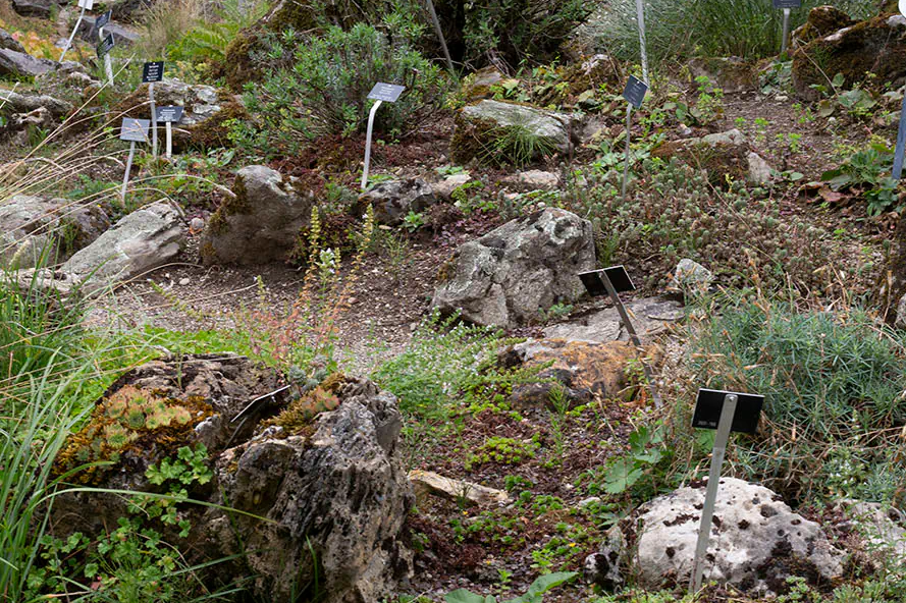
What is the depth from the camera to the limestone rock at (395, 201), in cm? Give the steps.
Edge pixels: (358, 213), (422, 177)
Actual size parallel to the image plane ≈ 35.8 cm
Size in pixels = √((422 - 358)² + (213 - 177)²) = 73 px
Focal length ≈ 1180 px
Depth = focal length × actual size / size in pixels = 1180 × 35.8 / 73 = 578.7 cm
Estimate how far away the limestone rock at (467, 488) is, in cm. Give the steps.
Edge pixels: (408, 475), (512, 502)
Actual size parallel to the image plane ≈ 30.8 cm
Size in pixels = √((512 - 408)² + (502 - 475)²) = 107 px
Depth = focal length × actual size / size in pixels = 1180 × 30.8 / 107 = 339.7 cm
